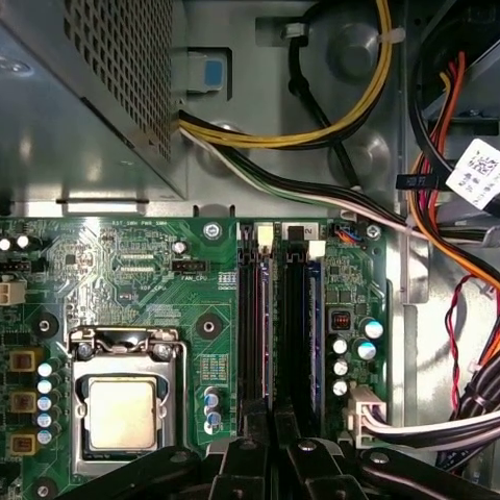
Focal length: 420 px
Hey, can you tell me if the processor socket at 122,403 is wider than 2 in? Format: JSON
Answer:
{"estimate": false}
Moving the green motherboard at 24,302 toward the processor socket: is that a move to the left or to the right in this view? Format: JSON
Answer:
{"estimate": "right"}
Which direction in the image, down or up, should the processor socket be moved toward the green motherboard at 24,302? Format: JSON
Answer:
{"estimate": "up"}
